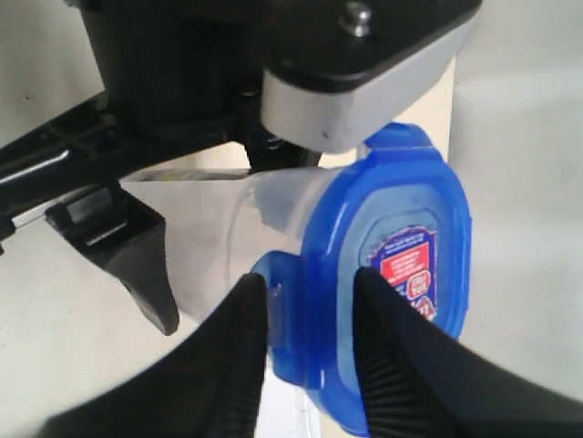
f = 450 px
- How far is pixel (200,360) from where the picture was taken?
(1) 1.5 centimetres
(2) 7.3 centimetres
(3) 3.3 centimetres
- 2
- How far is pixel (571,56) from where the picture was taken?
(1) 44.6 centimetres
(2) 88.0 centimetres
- 1
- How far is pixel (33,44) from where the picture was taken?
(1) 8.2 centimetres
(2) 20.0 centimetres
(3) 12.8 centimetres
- 2
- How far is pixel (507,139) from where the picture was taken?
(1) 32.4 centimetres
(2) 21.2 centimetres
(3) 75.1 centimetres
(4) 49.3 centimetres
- 4
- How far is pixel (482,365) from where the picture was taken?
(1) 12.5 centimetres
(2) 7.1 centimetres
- 2
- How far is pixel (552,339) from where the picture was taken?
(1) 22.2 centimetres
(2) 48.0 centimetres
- 2
